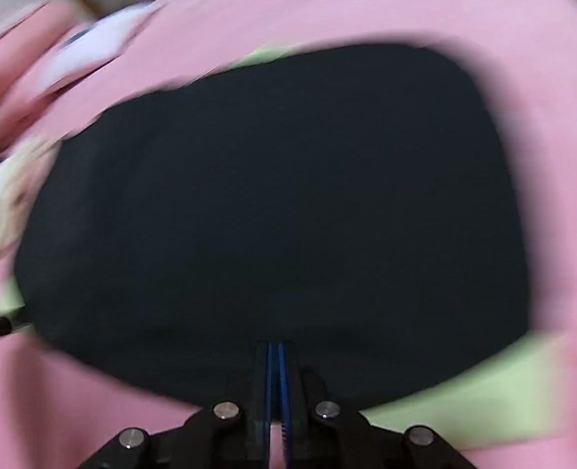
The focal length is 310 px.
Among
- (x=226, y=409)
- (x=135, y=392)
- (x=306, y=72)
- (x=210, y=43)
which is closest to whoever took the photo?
(x=226, y=409)

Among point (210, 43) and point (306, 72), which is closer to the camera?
point (306, 72)

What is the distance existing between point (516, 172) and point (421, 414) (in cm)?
15.0

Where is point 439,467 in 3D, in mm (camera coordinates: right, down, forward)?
(38, 54, 51)

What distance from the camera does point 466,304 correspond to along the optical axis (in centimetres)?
12.5

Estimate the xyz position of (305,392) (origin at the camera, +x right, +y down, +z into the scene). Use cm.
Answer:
(0.6, 4.8, 8.6)

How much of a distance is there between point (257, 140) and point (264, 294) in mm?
114

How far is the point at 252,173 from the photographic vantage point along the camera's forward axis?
201 millimetres

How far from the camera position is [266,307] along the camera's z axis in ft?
0.513

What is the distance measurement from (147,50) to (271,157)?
59.8 cm

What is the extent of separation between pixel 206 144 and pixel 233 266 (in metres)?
0.113

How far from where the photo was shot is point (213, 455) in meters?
0.057

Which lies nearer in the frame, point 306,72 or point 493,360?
point 493,360

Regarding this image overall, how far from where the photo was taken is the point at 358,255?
0.506 ft

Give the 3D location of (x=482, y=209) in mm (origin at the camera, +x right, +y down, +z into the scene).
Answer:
(107, -17, 145)

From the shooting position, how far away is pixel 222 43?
0.386 m

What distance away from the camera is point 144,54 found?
21.28 inches

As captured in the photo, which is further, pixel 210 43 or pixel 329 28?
pixel 210 43

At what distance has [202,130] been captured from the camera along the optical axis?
0.242 metres

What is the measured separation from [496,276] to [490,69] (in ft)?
0.644

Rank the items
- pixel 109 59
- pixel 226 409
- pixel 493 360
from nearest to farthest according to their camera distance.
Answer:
pixel 226 409 < pixel 493 360 < pixel 109 59

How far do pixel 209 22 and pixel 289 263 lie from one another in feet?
1.854

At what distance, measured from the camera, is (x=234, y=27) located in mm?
410
